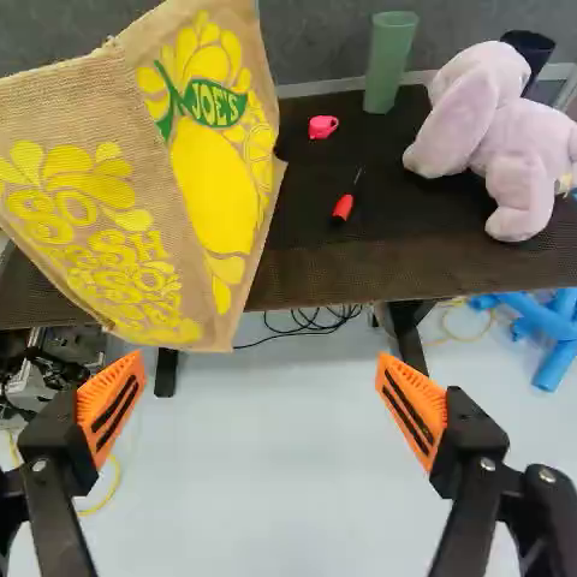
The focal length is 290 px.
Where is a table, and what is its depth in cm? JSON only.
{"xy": [393, 259], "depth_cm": 46.8}
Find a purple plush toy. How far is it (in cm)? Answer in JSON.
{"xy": [509, 138], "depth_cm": 41.9}
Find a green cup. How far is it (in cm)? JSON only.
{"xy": [391, 60], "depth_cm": 58.7}
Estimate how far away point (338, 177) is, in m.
0.579
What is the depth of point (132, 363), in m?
0.163
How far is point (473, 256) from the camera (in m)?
0.455
